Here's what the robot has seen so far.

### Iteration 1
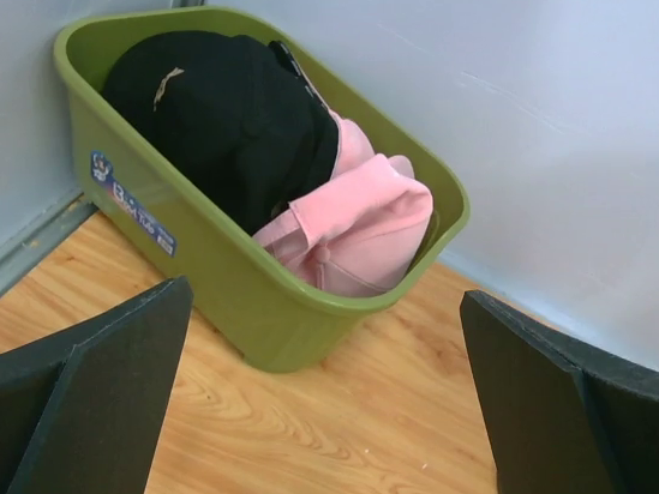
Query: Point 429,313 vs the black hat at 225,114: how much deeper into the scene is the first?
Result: About 0.260 m.
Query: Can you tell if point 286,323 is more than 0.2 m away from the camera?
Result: Yes.
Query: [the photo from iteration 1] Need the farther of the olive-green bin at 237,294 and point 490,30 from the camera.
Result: Point 490,30.

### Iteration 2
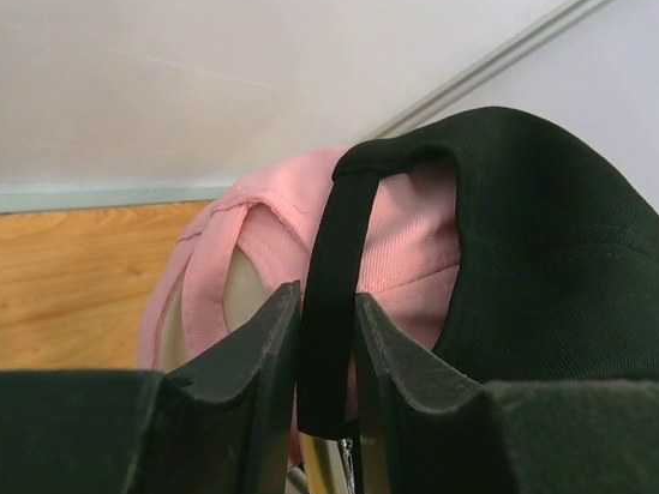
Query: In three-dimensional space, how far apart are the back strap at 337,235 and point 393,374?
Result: About 0.076 m.

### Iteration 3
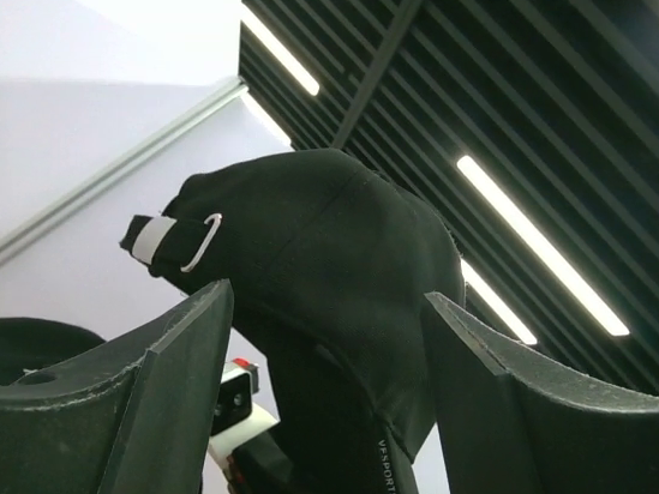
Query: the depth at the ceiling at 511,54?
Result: About 1.696 m.
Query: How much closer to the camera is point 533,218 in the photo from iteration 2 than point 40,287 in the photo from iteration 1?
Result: 0.269 m.

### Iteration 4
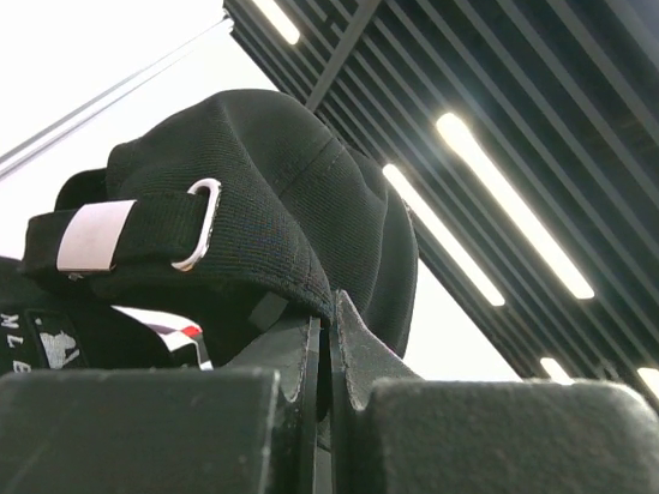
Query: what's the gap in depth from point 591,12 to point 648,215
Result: About 0.320 m.
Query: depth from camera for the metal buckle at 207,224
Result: About 0.118 m.
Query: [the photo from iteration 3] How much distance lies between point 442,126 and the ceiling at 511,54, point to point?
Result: About 0.613 m.
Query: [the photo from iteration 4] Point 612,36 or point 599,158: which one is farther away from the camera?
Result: Point 599,158.
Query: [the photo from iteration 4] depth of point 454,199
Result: About 2.719 m.
